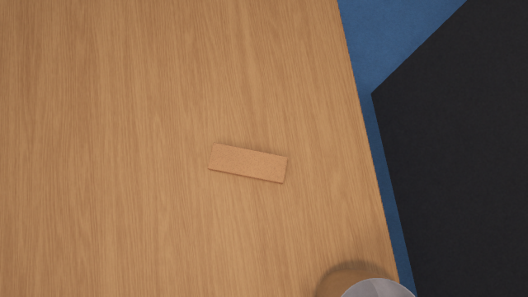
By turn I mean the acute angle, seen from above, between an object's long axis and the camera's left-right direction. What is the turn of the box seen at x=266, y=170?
11°
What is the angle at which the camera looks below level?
78°
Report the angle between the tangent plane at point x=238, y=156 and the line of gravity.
90°
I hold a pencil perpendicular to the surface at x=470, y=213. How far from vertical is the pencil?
90°
